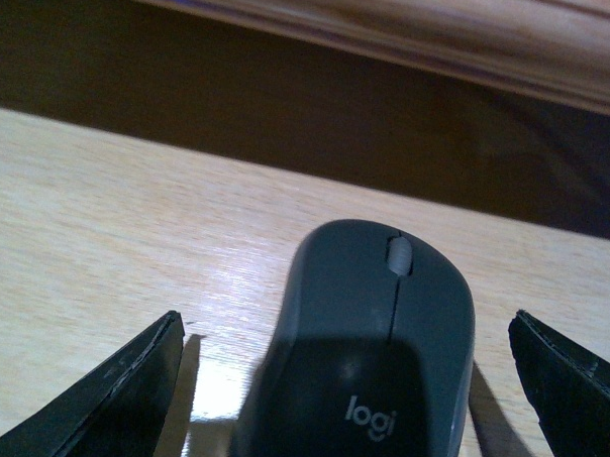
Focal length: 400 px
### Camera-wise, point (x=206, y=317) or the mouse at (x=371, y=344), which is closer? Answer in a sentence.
Between point (x=206, y=317) and the mouse at (x=371, y=344), the one more in the foreground is the mouse at (x=371, y=344).

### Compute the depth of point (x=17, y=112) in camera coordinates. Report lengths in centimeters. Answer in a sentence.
From the viewpoint of this photo, point (x=17, y=112) is 15 cm away.

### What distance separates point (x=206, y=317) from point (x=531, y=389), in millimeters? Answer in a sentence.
The straight-line distance between point (x=206, y=317) and point (x=531, y=389) is 90 mm.

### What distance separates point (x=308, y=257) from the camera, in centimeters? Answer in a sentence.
Relative to the camera, point (x=308, y=257) sits at a depth of 11 cm.

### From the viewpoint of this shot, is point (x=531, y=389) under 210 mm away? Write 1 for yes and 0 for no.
1

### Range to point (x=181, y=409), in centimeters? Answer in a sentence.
Along the camera's viewing axis, point (x=181, y=409) is 11 cm out.

